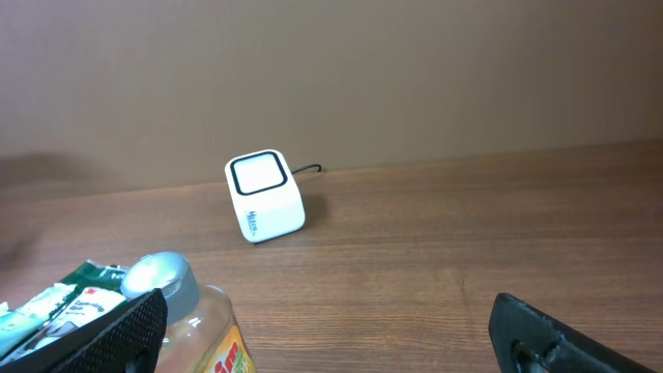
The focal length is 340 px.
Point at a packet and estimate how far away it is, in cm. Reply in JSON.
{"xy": [95, 280], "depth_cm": 41.5}
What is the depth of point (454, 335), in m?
0.286
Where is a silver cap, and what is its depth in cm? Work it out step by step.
Position in the image: (162, 270)
Edge pixels: (135, 264), (197, 303)
Apparent size = √((197 - 135)² + (303 - 264)²) = 73 px
Actual size ≈ 3.6 cm
Distance = focal length · actual size / apparent size = 340 · 3.6 / 73 = 16.8 cm
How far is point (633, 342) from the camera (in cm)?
25.8
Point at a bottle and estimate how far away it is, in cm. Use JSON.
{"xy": [203, 347], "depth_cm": 16.9}
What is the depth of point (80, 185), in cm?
71.9
